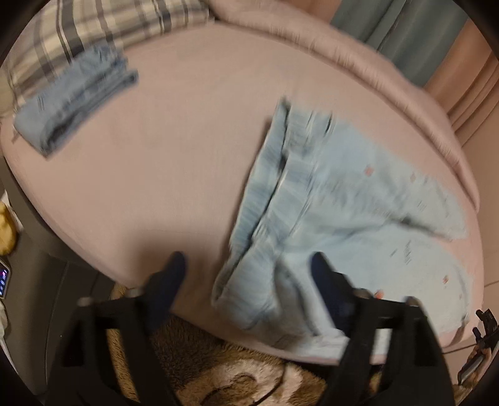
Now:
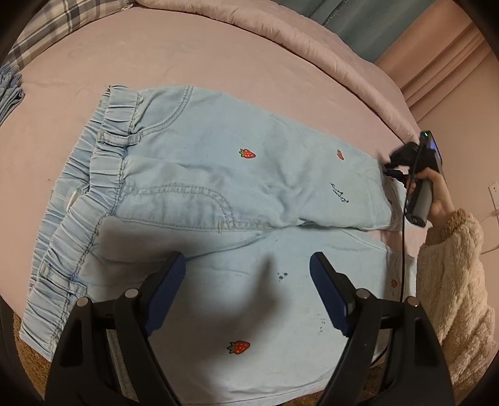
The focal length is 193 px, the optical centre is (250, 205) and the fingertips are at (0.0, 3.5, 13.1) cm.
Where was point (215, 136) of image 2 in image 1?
[352, 154]
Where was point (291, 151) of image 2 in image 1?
[391, 170]
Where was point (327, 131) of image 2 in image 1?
[405, 157]
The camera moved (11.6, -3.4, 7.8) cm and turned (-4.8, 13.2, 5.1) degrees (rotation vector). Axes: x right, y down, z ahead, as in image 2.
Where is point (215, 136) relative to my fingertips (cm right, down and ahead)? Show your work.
In image 1: (352, 154)
Lens distortion: too large to triangulate
Depth by eye ≈ 18.7 cm
Right of the camera ≈ -3.6 cm
Down from the camera ≈ -7.0 cm
From the fingertips = (right, down, depth) − fingertips = (-3.6, -7.0, 18.7) − (0.0, 3.5, 13.1) = (-3.6, -10.5, 5.6) cm
If I closed now, would that point be between the fingertips? no
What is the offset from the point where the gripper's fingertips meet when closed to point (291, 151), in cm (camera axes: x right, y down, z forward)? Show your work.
In image 1: (391, 170)
Lens distortion: too large to triangulate
Depth by eye ≈ 22.3 cm
Right of the camera ≈ 4.9 cm
Down from the camera ≈ -6.4 cm
From the fingertips = (right, down, depth) − fingertips = (4.9, -6.4, 22.3) − (0.0, 3.5, 13.1) = (4.9, -9.9, 9.2) cm
If I closed now, would that point be between the fingertips? no
